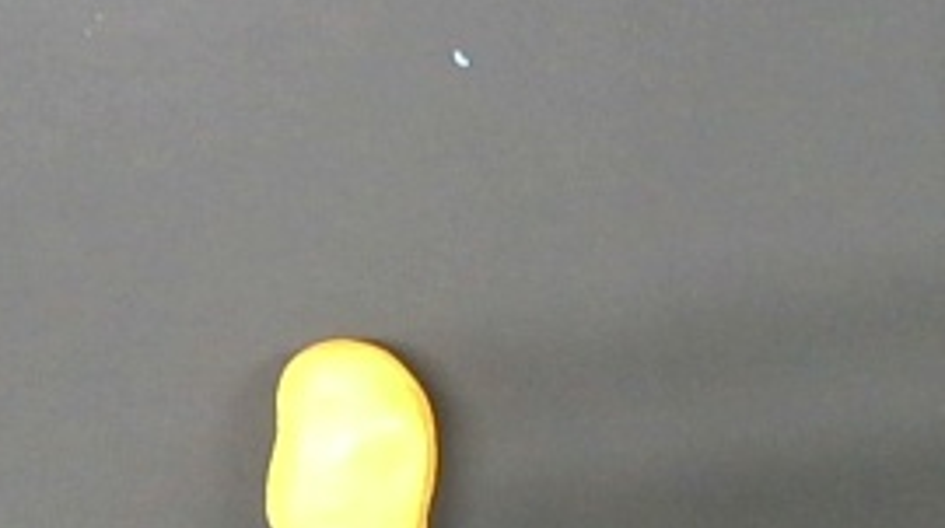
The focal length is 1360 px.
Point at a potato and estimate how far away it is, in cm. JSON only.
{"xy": [351, 466], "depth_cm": 47.8}
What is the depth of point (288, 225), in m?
0.513
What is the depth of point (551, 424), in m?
0.523
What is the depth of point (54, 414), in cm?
52.8
